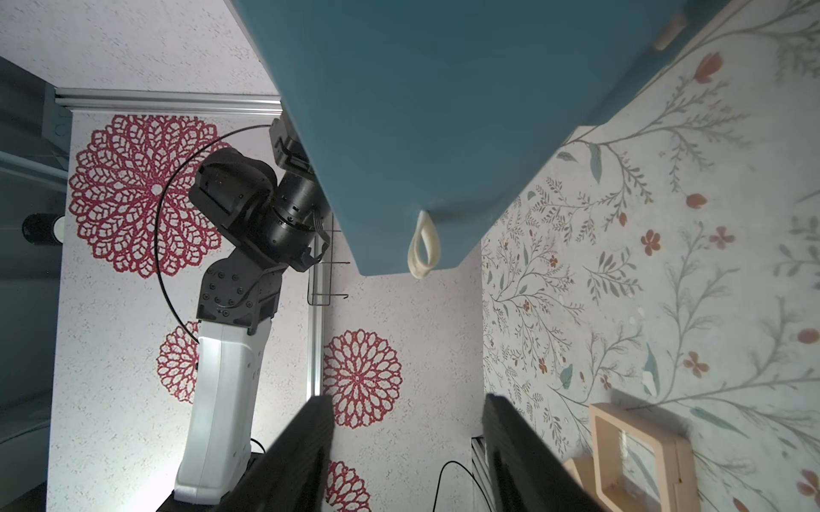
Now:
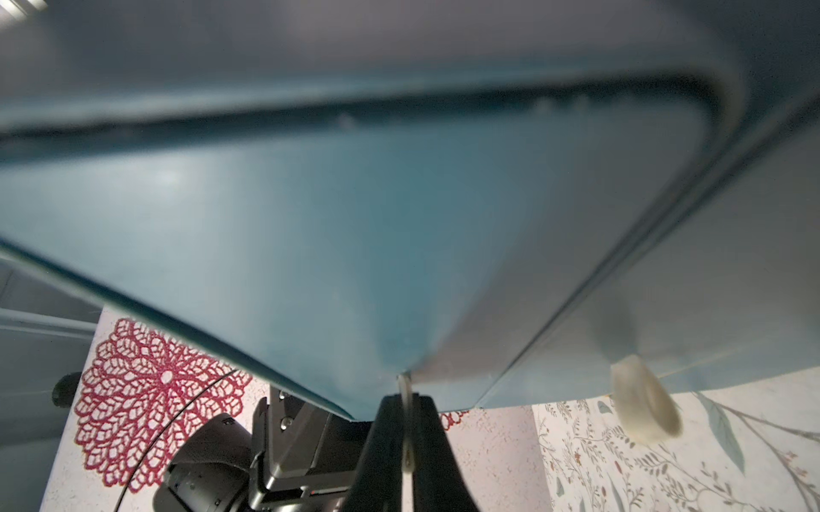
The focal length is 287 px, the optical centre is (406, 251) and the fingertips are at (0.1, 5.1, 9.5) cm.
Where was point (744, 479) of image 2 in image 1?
[598, 187]
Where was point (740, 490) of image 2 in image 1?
[594, 195]
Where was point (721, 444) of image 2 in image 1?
[592, 172]
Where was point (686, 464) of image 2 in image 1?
[570, 200]
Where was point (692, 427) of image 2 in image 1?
[580, 172]
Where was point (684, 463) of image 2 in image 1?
[570, 200]
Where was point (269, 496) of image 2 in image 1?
[290, 159]
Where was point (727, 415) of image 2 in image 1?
[601, 148]
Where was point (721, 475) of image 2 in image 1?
[587, 193]
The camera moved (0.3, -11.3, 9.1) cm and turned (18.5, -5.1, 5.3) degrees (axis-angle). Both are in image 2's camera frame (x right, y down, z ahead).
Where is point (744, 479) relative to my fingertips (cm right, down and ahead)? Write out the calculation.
Same point in image 1: (598, 187)
Lens distortion: small, but non-square pixels can throw off triangulation
Estimated depth ≈ 16.9 cm
Right of the camera ≈ 19.9 cm
Down from the camera ≈ 12.6 cm
Offset = (right, down, depth) - fingertips = (19.9, 12.6, 16.9) - (0.1, 5.1, 9.5) = (19.8, 7.5, 7.4) cm
Is that point where the fingertips would close? no
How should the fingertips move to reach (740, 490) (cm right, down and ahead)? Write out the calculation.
Same point in image 1: (594, 195)
Lens distortion: small, but non-square pixels can throw off triangulation
Estimated depth ≈ 17.1 cm
Right of the camera ≈ 20.0 cm
Down from the camera ≈ 13.4 cm
Offset = (right, down, depth) - fingertips = (20.0, 13.4, 17.1) - (0.1, 5.1, 9.5) = (19.9, 8.3, 7.6) cm
Is that point where the fingertips would close? no
